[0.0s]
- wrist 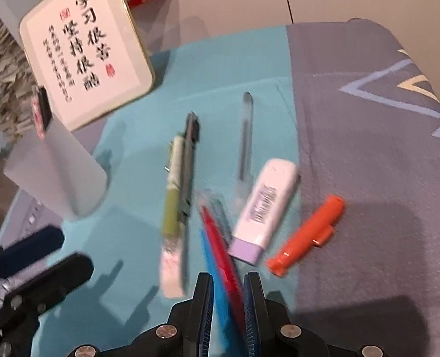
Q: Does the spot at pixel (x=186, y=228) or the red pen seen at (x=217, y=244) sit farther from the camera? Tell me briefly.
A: The spot at pixel (x=186, y=228), I'd say.
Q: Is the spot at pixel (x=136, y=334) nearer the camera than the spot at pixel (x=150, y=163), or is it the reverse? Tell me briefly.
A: Should be the spot at pixel (x=136, y=334).
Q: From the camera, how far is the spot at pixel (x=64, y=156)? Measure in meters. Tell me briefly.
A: 0.217 meters, roughly.
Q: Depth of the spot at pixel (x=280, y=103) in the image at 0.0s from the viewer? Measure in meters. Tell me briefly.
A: 0.258 meters or so.
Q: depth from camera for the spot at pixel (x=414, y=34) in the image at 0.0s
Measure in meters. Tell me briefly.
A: The camera is 0.436 meters from the spot at pixel (x=414, y=34) in the image at 0.0s.
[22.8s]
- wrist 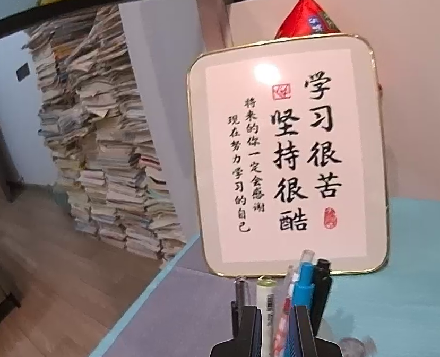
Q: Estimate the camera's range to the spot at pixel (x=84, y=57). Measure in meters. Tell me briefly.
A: Looks like 0.999 meters.
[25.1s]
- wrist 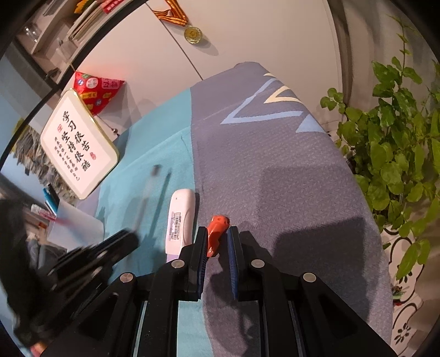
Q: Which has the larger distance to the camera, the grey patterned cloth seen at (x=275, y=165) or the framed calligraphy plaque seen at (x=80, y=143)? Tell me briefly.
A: The framed calligraphy plaque, by depth.
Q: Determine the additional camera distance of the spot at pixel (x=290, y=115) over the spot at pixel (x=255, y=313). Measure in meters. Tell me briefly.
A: Something like 0.077 meters.
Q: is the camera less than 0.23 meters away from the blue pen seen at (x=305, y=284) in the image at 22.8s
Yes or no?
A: yes
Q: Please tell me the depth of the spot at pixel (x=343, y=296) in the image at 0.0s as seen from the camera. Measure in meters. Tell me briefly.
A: Around 0.135 meters.
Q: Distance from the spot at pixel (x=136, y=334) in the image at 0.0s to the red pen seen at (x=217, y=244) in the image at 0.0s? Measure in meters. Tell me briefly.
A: Estimated: 0.089 meters.
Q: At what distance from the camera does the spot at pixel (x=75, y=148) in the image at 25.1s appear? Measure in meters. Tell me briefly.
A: I'd say 0.291 meters.
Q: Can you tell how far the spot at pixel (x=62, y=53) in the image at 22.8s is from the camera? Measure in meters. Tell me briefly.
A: The depth is 1.119 meters.
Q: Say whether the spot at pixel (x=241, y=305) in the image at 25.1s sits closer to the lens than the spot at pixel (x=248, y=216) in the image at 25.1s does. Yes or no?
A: yes
